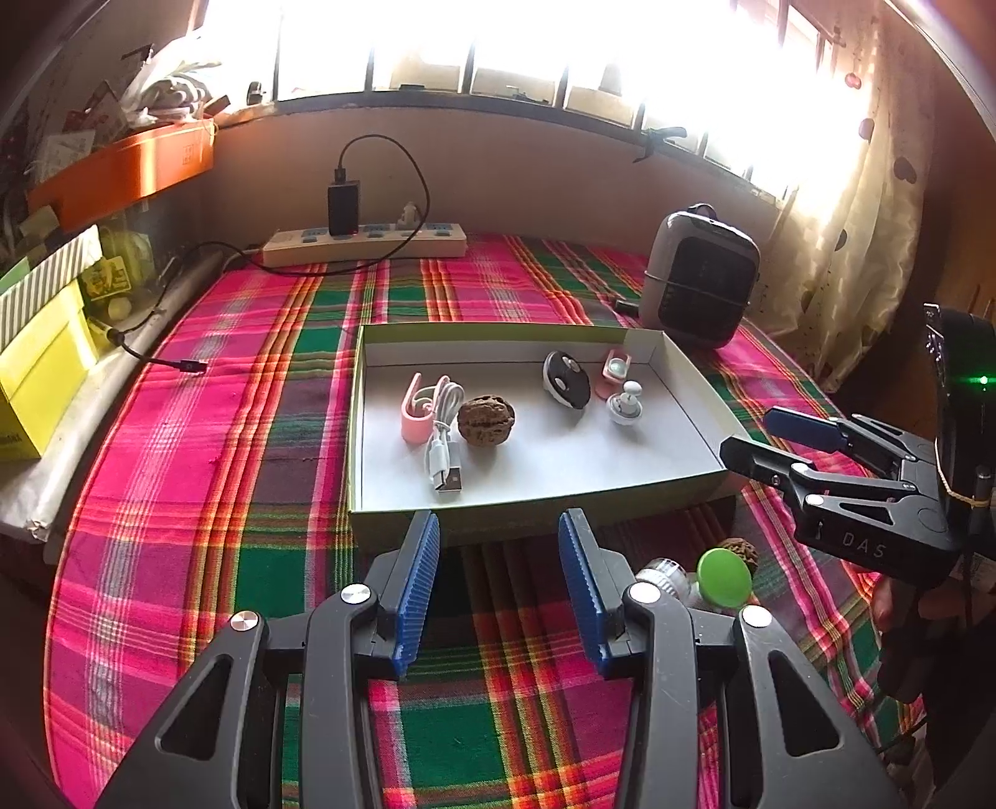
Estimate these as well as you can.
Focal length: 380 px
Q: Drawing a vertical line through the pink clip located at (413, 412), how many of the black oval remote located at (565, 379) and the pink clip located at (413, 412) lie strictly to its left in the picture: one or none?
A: none
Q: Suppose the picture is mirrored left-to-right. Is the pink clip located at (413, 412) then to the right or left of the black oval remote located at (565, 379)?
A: right
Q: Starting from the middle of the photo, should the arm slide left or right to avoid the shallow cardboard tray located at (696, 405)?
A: left
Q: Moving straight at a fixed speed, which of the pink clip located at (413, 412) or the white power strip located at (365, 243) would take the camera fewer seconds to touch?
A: the pink clip
